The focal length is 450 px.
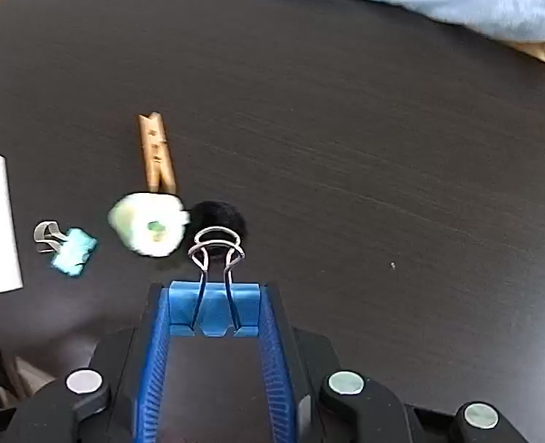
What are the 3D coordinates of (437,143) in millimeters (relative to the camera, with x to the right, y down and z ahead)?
(121, -54, 310)

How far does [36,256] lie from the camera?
251 mm

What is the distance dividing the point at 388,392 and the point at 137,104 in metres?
0.29

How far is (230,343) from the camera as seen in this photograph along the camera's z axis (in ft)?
0.78

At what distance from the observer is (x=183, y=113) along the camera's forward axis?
12.14 inches

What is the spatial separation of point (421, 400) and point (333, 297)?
0.08m

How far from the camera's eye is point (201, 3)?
37.1 cm

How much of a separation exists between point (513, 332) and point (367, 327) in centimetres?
9.8

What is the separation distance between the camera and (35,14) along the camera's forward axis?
1.181 ft

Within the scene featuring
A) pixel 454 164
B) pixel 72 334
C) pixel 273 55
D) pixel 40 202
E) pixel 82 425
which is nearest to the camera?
pixel 82 425

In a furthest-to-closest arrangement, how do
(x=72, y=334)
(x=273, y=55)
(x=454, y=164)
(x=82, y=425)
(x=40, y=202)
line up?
(x=273, y=55) > (x=454, y=164) > (x=40, y=202) > (x=72, y=334) > (x=82, y=425)

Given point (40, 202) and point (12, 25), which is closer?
point (40, 202)

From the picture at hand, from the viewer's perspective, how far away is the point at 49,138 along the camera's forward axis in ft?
0.96

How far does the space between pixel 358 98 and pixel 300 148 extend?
6.8 centimetres

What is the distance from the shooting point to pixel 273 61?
0.34 metres

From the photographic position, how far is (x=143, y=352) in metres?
0.09

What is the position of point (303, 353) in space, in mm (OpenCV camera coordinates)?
(7, 29, 95)

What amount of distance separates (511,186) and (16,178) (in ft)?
1.16

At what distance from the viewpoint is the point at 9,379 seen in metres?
0.52

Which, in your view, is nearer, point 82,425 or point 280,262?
point 82,425

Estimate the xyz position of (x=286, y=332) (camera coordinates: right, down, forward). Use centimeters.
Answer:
(0.4, 2.5, 9.9)
